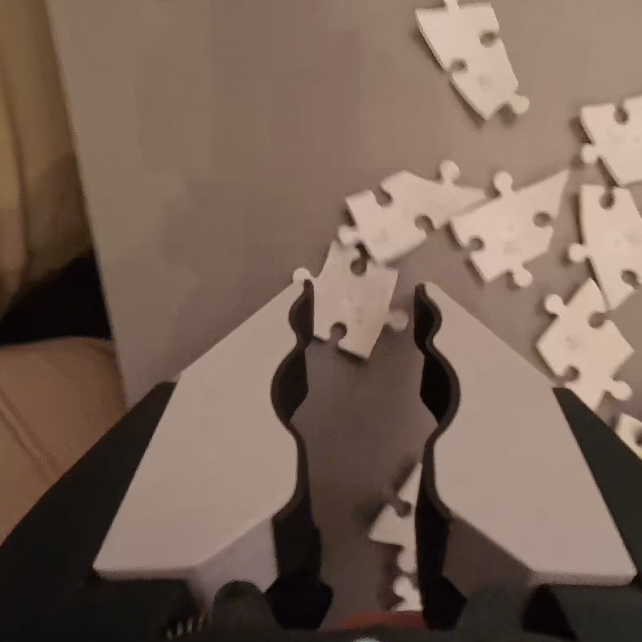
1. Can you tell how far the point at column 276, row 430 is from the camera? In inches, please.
3.3 inches.
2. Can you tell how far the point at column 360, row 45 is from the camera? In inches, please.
6.4 inches.
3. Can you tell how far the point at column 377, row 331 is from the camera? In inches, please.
6.1 inches.
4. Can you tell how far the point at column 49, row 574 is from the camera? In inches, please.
2.5 inches.
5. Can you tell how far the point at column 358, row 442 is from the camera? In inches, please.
6.0 inches.
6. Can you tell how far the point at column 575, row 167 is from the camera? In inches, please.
6.1 inches.
